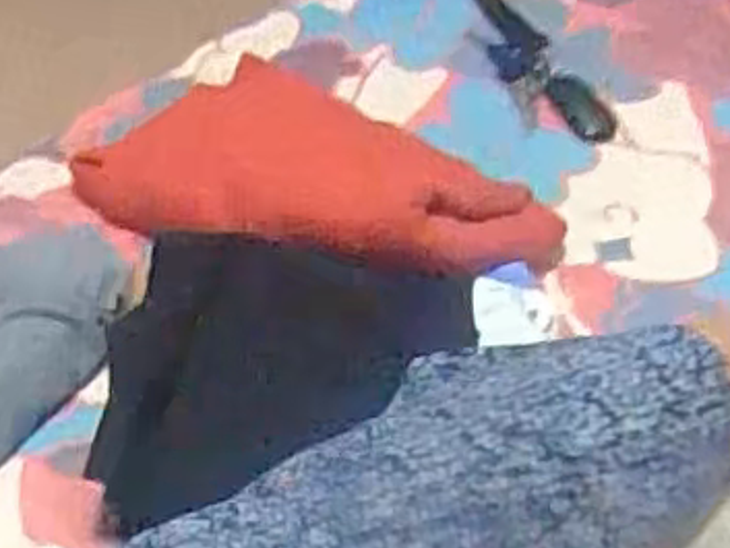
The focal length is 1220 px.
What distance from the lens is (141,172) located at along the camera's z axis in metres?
0.734

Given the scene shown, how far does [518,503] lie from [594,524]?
41mm

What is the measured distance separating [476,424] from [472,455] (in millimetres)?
15

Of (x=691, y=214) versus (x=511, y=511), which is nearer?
(x=511, y=511)

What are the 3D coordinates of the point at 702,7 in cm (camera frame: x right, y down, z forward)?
(23.9, -19.1, 86.4)

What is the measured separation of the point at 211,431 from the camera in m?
0.637

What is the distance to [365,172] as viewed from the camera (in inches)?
26.66

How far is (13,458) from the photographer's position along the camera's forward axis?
61.8 centimetres

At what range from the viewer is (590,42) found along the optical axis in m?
0.852

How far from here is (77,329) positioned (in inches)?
25.68

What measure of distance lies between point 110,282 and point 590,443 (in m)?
0.278

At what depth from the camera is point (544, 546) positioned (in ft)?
1.711

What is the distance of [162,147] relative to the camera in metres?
0.737

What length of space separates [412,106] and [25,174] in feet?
0.853

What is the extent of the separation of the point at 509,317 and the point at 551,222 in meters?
0.099

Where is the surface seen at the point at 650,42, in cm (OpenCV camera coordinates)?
(20.1, -16.5, 85.7)

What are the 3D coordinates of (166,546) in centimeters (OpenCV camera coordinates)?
(-7.8, 10.5, 47.8)

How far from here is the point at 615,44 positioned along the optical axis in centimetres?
85.2

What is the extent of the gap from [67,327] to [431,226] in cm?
20.2
